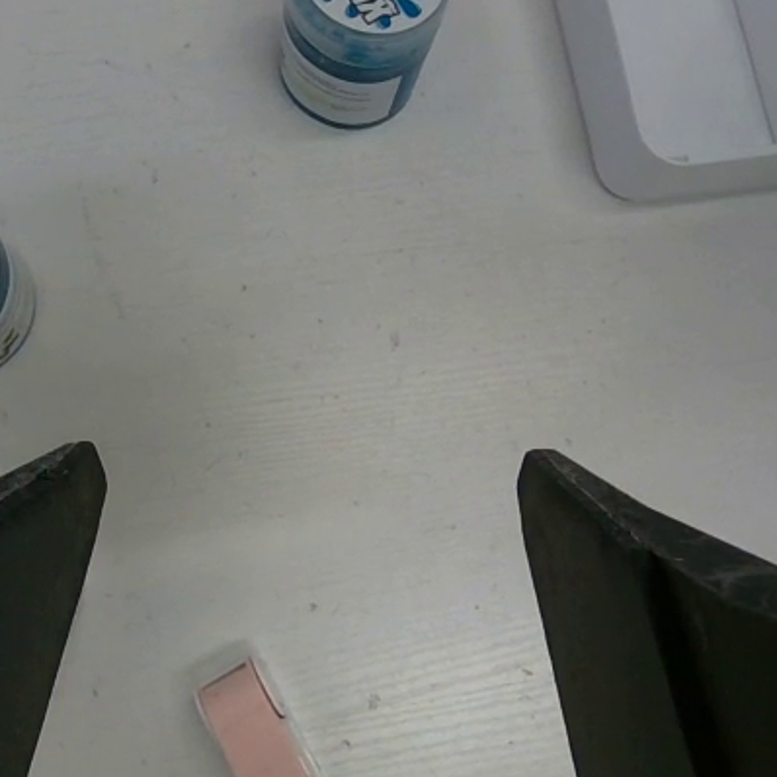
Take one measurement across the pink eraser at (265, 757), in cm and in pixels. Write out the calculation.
Actual size ~ 2.3 cm
Opposite edges: (235, 773), (295, 742)
Apparent size = sqrt((295 - 235)**2 + (773 - 742)**2) = 68 px
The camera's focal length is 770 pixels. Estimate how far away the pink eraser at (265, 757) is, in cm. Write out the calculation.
Distance = focal length * actual size / apparent size = 770 * 2.3 / 68 = 26.0 cm
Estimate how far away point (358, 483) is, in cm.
32.6
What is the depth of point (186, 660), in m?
0.306
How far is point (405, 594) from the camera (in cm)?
32.0
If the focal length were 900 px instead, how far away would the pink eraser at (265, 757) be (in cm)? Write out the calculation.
Distance = focal length * actual size / apparent size = 900 * 2.3 / 68 = 30.4 cm
